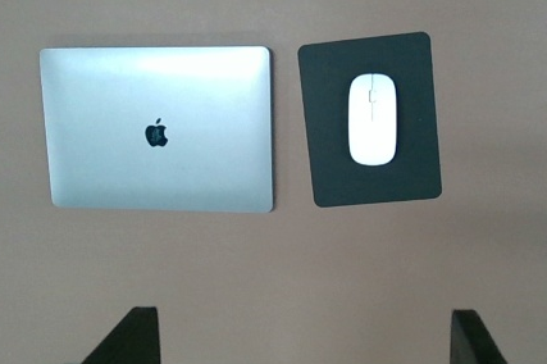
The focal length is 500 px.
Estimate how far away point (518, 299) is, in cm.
64.4
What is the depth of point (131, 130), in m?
0.64
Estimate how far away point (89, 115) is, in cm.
64.4
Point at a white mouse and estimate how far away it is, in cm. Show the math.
Position in the image: (373, 94)
Edge pixels: (372, 73), (372, 165)
Apparent size = 165 − 73 = 92 px
True size ≈ 11.3 cm
Distance from the camera = focal length × true size / apparent size = 500 × 11.3 / 92 = 61.4 cm
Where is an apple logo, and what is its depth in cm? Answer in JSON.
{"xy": [156, 139], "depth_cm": 64.0}
